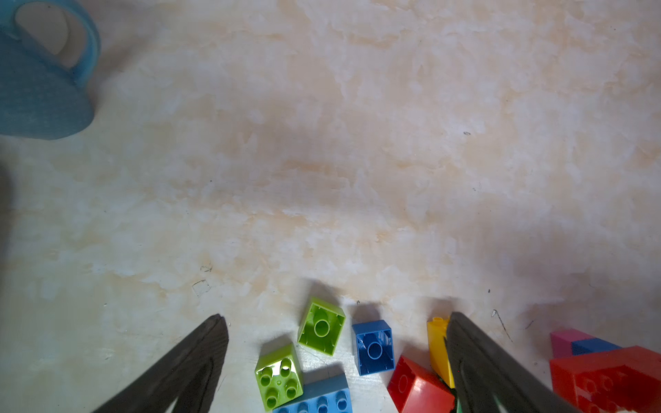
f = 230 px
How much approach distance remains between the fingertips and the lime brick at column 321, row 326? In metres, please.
roughly 0.068 m
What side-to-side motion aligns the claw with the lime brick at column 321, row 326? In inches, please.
left: 0.4 in
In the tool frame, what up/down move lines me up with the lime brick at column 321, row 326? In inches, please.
down: 3.7 in
